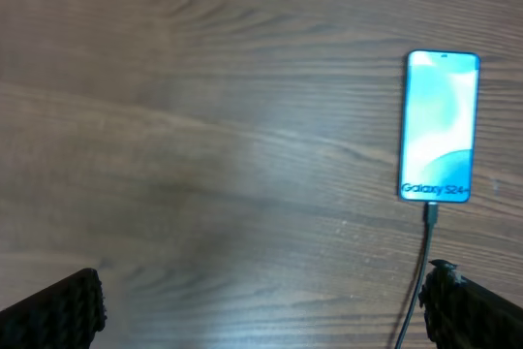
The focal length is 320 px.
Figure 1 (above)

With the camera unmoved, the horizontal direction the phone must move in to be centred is left.
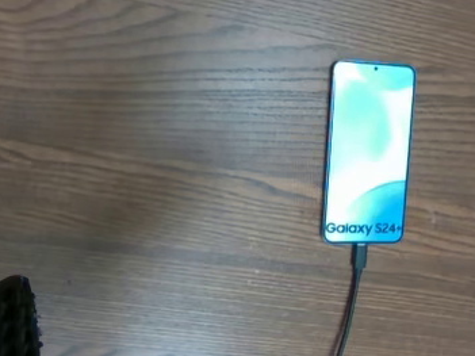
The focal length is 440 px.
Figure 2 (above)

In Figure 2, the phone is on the right.
